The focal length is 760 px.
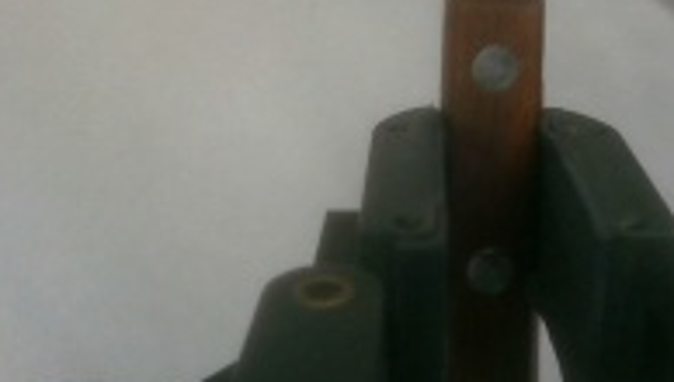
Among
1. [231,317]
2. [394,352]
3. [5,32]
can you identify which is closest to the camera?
[394,352]

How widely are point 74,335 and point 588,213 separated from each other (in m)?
0.16

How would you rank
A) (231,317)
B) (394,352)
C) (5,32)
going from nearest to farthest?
(394,352), (231,317), (5,32)

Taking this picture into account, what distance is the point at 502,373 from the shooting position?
88 mm

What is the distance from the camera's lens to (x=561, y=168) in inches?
3.08

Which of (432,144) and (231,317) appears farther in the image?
(231,317)

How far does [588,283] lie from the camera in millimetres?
69

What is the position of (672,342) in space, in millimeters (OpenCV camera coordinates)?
(29, 13, 64)

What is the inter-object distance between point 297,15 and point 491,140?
0.401 feet

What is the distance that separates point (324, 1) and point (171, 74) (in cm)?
4.4

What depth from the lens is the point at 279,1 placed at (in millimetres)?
197

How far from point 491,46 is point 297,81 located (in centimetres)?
11.4

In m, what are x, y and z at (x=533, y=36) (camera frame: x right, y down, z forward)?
(0.022, -0.017, 0.082)

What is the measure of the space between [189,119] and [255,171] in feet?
0.07

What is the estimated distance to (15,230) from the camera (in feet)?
0.67

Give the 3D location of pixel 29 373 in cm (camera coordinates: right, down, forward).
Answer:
(-7.3, 4.3, 19.6)

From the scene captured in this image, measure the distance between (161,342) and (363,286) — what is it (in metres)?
0.13

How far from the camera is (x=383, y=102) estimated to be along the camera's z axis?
187mm

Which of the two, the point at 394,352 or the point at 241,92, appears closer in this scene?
the point at 394,352

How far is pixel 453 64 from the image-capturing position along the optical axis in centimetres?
8.5

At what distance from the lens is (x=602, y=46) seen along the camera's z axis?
0.18 m

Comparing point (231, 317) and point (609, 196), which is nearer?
point (609, 196)

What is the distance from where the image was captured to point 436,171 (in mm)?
79
